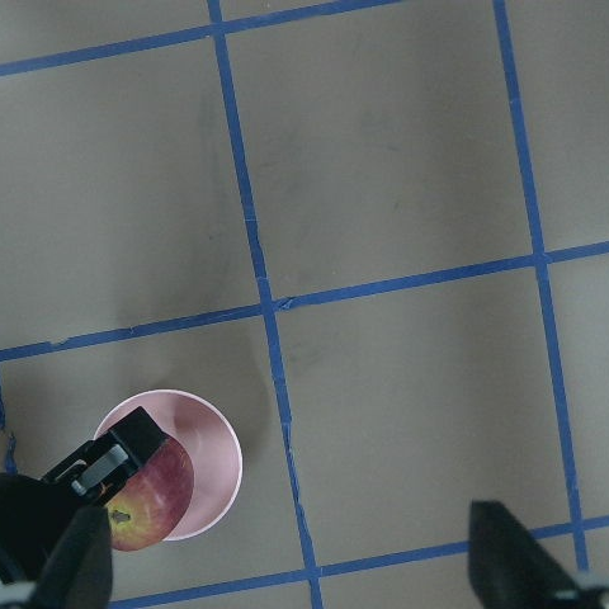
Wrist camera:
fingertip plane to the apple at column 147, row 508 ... 9.1 in
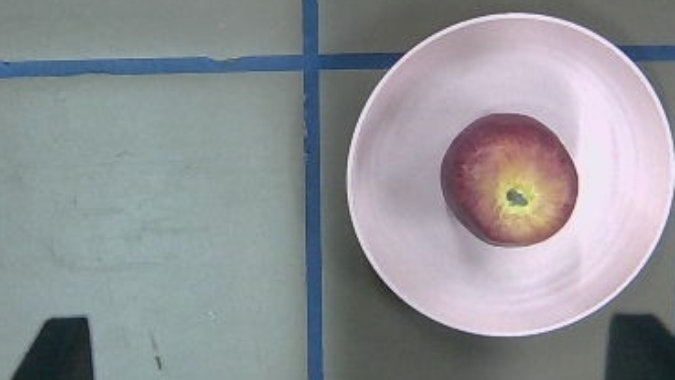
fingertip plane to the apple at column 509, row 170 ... 12.0 in
